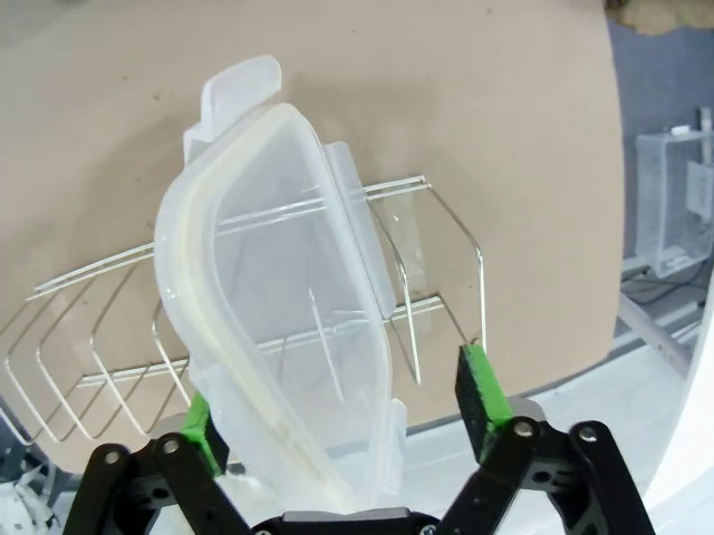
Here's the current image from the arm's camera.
Query: How far from the point at (198, 100) is the point at (570, 190)?
A) 25 centimetres
B) 38 centimetres
Result: A
Query: How far from the point at (694, 361) is the point at (571, 301)?
A) 51 centimetres
B) 29 centimetres
C) 90 centimetres
Result: B
Query: How far from the point at (662, 440) is the point at (533, 259)?
A) 1029 centimetres
B) 527 centimetres
C) 270 centimetres
D) 139 centimetres
Result: D
Query: Can you tell how far the point at (570, 190) is from the camera?
A) 26 centimetres
B) 48 centimetres
Result: A
Query: How far away from the viewer does the point at (198, 100) sit?
A) 21 centimetres
B) 84 centimetres
C) 42 centimetres
D) 11 centimetres
Result: A
